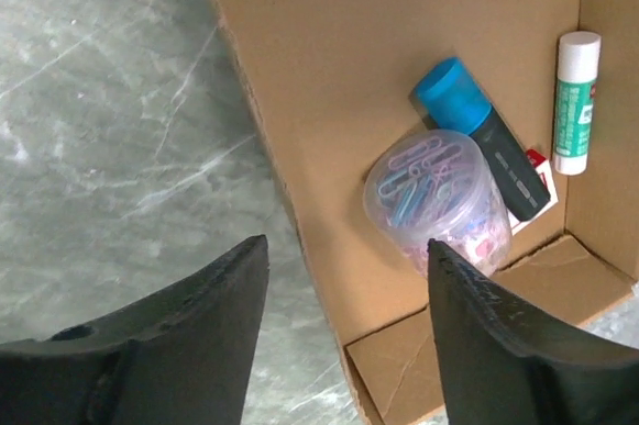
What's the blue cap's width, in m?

0.025 metres

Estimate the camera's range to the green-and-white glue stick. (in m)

0.239 metres

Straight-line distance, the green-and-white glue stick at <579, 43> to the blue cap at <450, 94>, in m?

0.079 metres

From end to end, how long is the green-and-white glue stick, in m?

0.082 metres

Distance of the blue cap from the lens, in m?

0.218 metres

